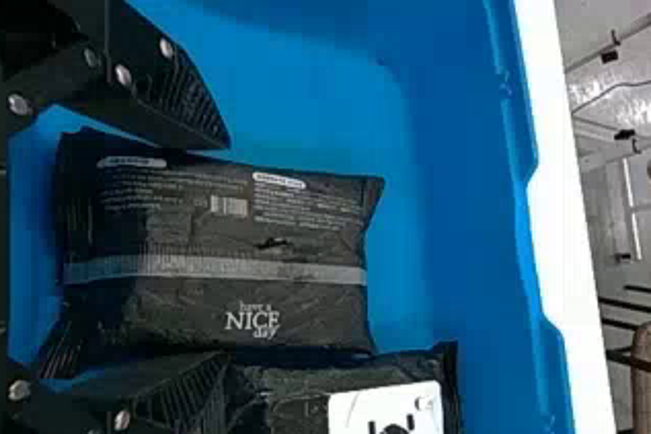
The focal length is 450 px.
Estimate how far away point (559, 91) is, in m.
0.42
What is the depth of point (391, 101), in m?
0.28
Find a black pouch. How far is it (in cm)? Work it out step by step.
Pixel: (210, 245)
Edge pixels: (63, 253), (364, 272)
Apparent size = sqrt((364 - 63)^2 + (272 - 253)^2) = 302 px
Real size: about 11.7 cm
Depth = focal length * real size / apparent size = 450 * 11.7 / 302 = 17.4 cm
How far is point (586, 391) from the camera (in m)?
0.37
